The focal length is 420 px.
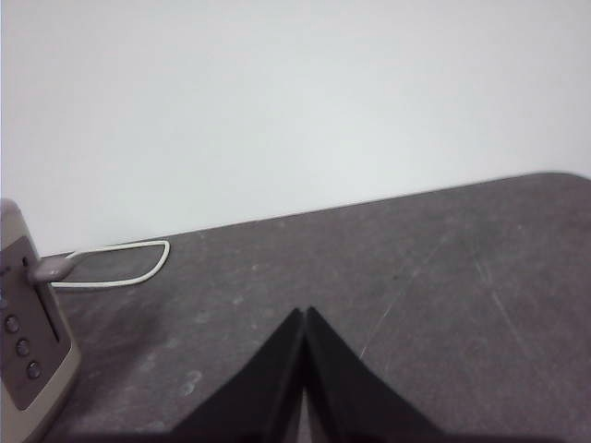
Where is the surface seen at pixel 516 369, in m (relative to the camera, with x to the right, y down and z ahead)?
(0.167, 0.117, 0.327)

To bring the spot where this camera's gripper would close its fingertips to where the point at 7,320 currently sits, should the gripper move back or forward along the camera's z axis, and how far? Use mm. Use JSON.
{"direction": "forward", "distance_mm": 177}

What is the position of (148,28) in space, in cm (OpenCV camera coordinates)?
(-23.4, -29.1, 63.3)

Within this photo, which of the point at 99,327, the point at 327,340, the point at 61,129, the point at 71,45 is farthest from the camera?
the point at 61,129

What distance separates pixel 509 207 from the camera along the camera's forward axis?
63.5 cm

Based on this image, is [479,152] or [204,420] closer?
[204,420]

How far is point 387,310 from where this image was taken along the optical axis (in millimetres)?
428

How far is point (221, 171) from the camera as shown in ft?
2.37

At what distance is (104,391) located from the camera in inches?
14.88

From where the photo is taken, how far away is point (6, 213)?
0.32 meters

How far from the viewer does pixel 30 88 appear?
2.106 feet

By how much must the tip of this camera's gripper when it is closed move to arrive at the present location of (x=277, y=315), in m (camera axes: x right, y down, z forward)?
(-0.029, 0.074, 0.329)

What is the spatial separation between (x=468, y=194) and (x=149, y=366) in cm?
56.6

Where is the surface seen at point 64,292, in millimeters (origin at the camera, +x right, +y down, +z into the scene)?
(-341, 103, 598)

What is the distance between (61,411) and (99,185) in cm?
43.8

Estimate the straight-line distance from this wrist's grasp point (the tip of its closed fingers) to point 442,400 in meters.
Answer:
0.24

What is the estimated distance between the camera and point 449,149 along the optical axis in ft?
2.47

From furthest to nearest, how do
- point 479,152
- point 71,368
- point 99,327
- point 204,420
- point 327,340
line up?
1. point 479,152
2. point 99,327
3. point 71,368
4. point 327,340
5. point 204,420

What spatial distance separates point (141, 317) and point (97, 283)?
6.08 inches

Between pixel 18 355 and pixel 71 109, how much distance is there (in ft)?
1.56

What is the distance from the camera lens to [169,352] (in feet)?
1.38

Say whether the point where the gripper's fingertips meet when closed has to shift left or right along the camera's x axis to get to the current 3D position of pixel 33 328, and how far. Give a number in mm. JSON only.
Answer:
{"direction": "left", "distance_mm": 211}

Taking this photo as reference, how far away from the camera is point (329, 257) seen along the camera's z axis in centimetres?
57.0

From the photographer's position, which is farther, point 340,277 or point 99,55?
point 99,55

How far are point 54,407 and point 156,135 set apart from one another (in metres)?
0.46

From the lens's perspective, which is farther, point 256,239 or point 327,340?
point 256,239

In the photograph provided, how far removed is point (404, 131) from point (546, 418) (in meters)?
0.54
